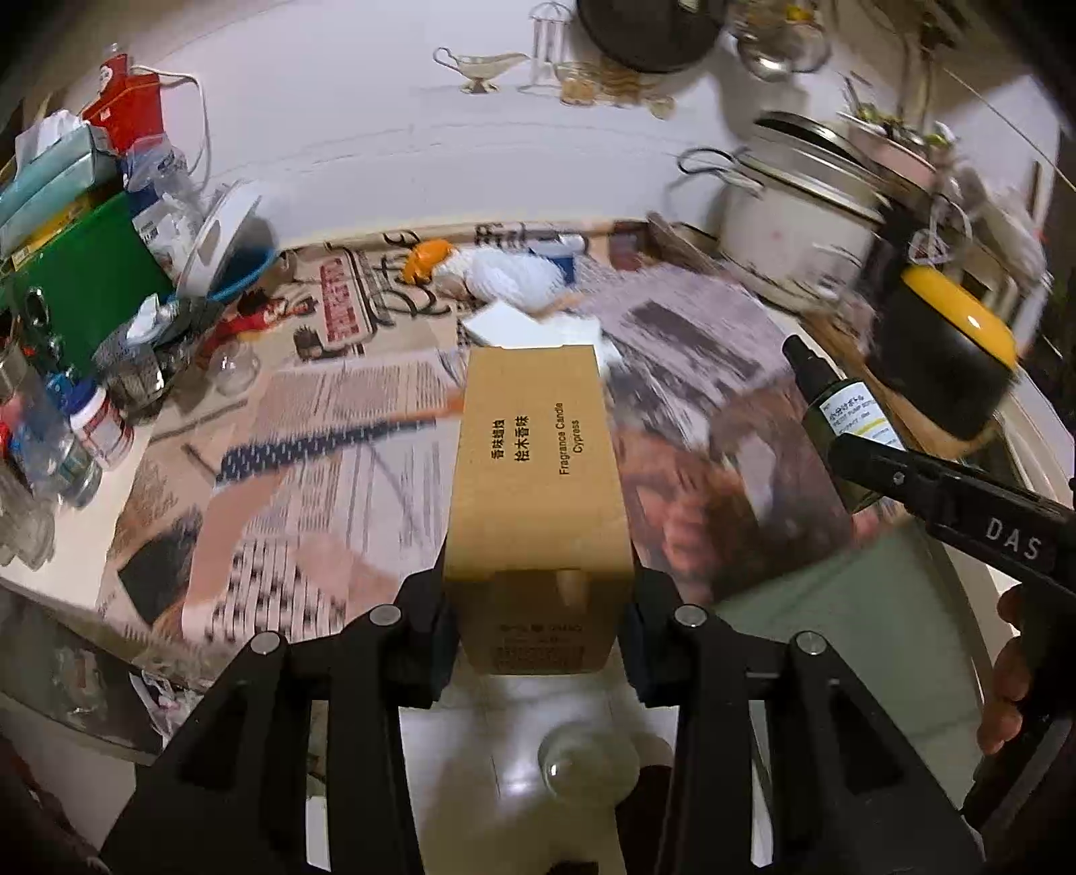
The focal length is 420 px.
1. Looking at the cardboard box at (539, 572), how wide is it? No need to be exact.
It measures about 4cm.
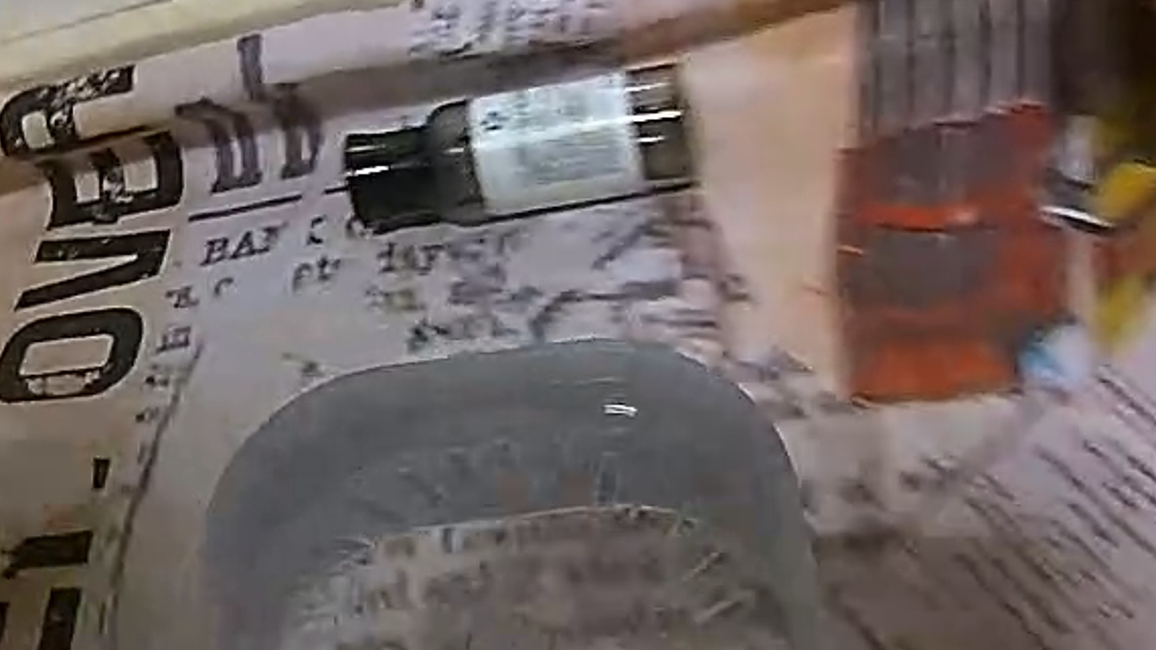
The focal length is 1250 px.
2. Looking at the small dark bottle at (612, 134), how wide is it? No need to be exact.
It measures about 3cm.
